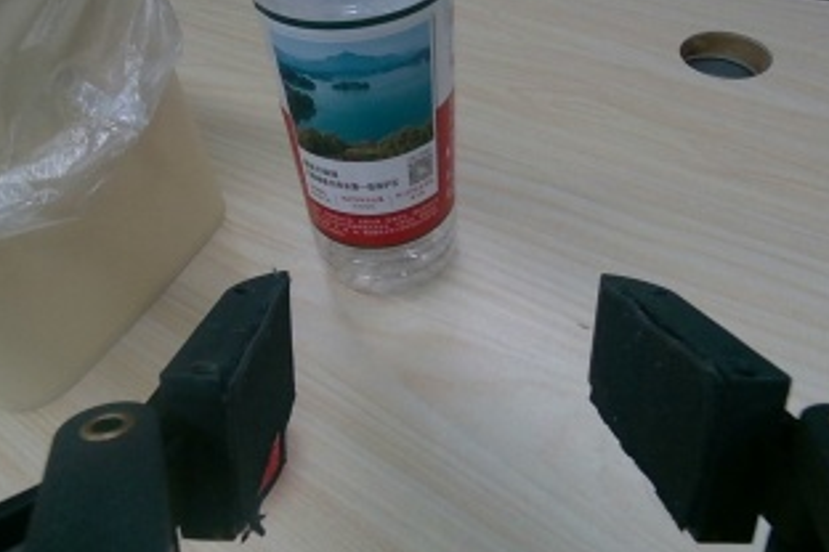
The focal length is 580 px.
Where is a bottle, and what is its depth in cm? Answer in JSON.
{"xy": [357, 11], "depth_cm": 15.3}
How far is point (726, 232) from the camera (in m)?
0.258
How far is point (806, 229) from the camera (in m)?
0.255
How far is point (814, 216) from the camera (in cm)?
25.9
